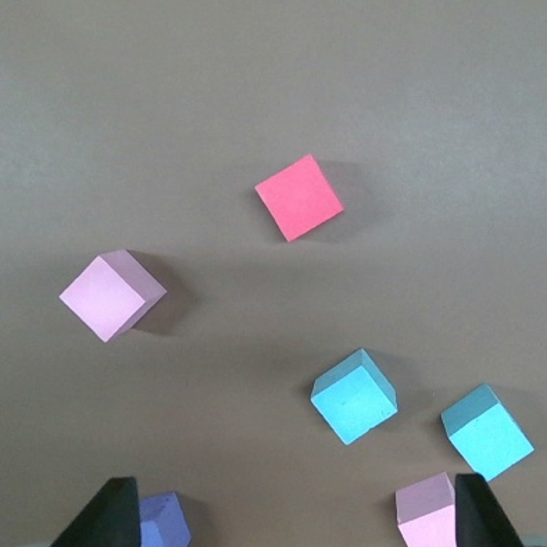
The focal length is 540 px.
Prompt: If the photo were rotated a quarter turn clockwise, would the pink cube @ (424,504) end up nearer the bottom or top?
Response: bottom

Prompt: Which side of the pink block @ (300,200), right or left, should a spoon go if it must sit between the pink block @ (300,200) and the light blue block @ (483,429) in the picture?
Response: right

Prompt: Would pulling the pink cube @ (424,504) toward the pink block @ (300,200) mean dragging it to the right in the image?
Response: no

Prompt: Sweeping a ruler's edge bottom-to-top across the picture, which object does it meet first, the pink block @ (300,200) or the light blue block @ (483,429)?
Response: the light blue block

